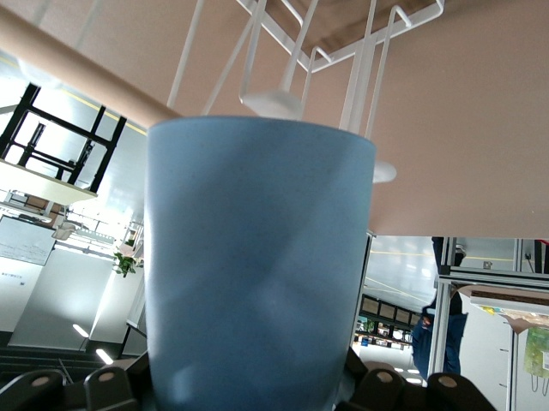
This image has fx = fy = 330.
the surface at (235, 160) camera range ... 3.2 inches
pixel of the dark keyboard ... not found
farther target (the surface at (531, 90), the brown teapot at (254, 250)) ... brown teapot not visible
